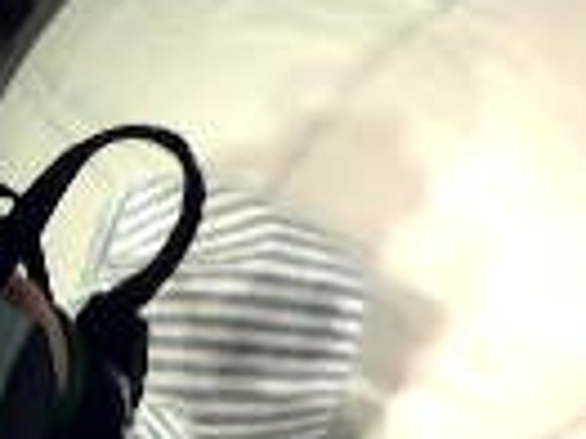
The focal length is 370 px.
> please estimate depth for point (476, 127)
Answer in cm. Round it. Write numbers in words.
twenty-five centimetres
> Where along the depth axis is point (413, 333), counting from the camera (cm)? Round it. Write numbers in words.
twenty-two centimetres
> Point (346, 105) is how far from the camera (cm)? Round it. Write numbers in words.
twenty-nine centimetres
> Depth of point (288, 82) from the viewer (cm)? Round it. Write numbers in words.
thirty-two centimetres
